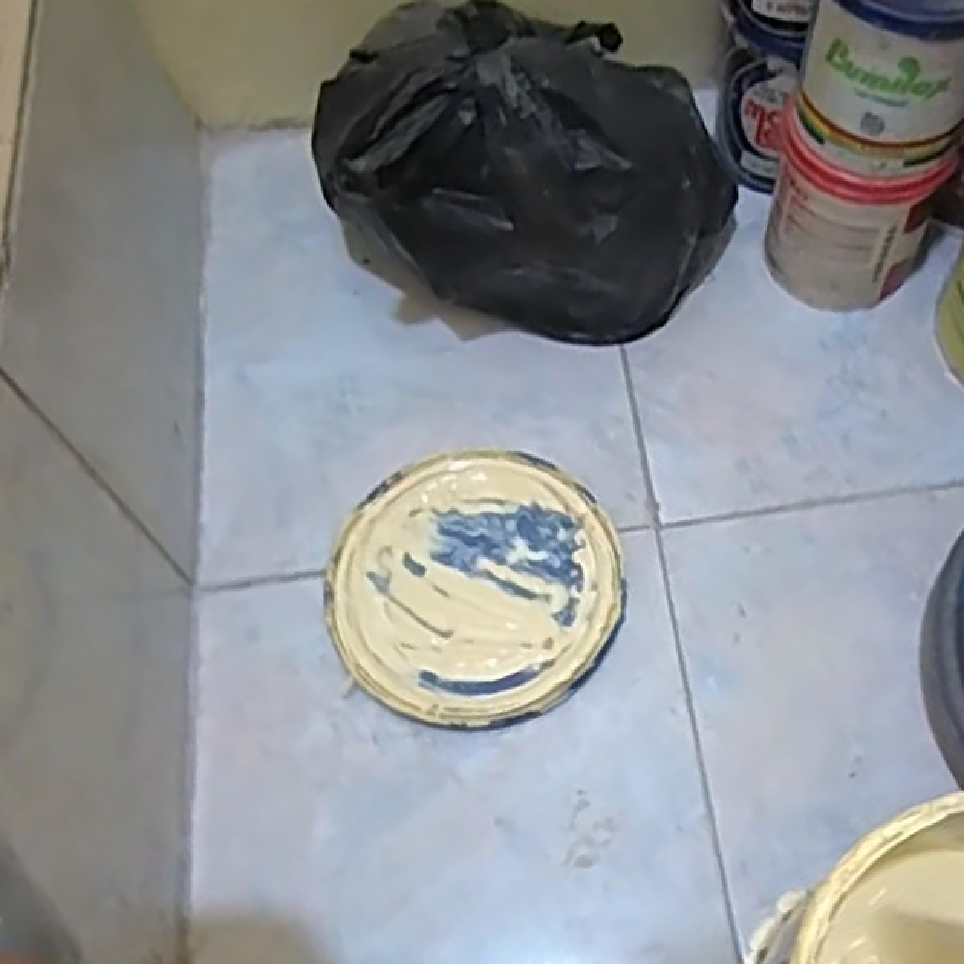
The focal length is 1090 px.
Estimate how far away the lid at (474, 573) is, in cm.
67.5
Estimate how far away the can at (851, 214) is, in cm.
74.5
